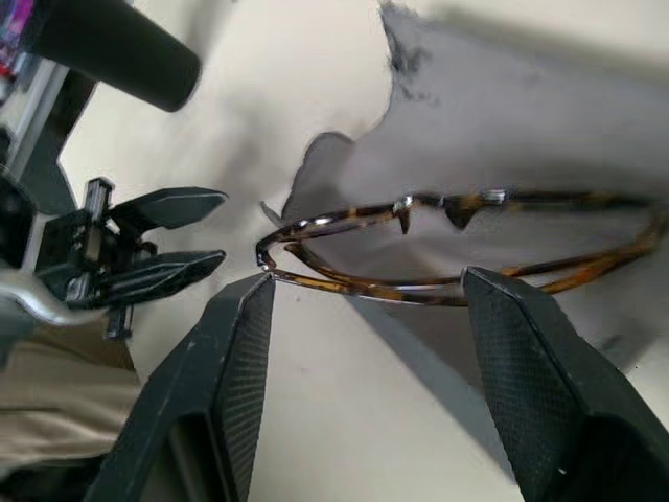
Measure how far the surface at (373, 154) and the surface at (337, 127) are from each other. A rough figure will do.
0.04 metres.
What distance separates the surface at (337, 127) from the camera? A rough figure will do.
0.23 metres.
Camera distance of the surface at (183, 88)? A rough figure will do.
0.36 metres.
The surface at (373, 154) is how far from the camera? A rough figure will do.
0.20 metres.
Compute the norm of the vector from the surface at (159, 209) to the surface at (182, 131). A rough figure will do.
0.15 metres.
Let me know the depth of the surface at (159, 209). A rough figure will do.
0.24 metres.
